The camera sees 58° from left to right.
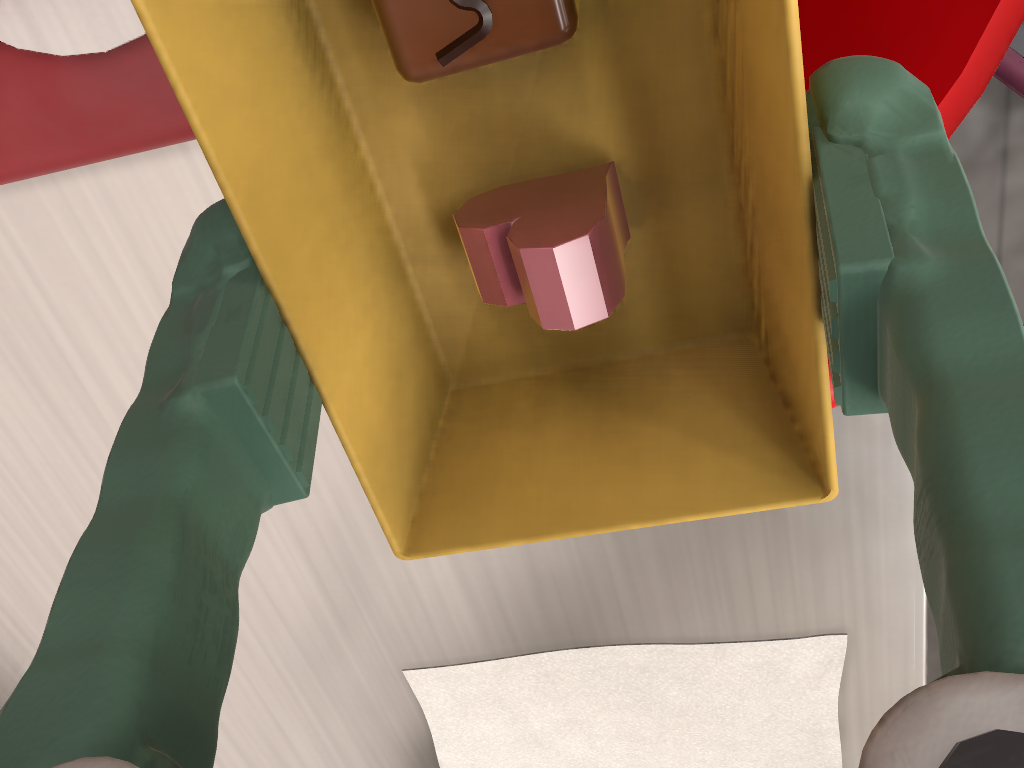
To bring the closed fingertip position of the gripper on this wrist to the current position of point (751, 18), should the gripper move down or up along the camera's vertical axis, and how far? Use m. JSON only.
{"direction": "up", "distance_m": 0.021}

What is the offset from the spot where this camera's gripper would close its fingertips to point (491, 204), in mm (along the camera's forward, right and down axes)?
(10, -8, -5)

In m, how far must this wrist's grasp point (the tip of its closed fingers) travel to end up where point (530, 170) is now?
0.020

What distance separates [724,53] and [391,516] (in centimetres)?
8.5

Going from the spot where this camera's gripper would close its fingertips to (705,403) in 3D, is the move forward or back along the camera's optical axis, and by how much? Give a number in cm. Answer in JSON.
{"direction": "forward", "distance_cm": 2.2}

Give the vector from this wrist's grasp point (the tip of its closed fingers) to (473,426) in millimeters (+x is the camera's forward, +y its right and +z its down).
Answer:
(33, -12, 30)

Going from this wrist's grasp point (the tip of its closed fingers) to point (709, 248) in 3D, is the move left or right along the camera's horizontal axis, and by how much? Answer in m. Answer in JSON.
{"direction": "right", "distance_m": 0.028}

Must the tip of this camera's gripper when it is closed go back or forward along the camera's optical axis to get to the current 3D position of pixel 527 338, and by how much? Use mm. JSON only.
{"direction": "forward", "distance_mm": 35}

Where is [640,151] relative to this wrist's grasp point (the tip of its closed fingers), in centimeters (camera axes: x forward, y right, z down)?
(1.3, 1.6, -1.4)

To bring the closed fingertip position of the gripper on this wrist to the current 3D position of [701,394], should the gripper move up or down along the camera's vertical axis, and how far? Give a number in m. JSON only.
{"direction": "down", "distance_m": 0.025}

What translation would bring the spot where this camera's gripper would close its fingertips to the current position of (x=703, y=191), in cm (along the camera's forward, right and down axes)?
(1.6, 2.6, -0.8)

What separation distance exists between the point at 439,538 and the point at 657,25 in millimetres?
85

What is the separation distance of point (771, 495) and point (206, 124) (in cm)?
9.3

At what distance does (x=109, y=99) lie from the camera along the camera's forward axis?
1.080ft

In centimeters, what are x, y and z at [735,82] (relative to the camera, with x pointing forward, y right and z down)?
(12.9, 3.1, -4.2)

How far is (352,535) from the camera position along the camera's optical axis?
1.652 feet

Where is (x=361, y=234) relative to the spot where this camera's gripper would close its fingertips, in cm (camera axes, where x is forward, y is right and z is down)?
(1.3, -2.9, -0.1)

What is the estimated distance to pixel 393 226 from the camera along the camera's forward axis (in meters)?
0.157

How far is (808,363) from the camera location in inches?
5.02

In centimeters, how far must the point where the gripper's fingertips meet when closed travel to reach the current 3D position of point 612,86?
2.6
